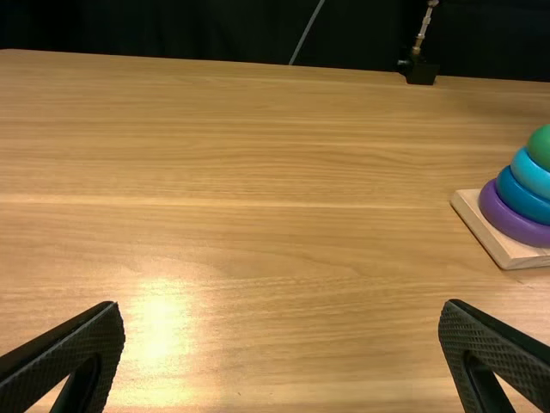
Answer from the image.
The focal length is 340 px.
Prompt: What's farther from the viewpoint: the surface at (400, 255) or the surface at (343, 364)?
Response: the surface at (400, 255)

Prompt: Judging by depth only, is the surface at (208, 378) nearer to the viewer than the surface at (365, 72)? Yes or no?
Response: yes

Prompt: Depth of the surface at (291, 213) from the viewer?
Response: 308 mm

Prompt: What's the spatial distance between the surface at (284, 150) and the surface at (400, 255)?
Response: 175 mm

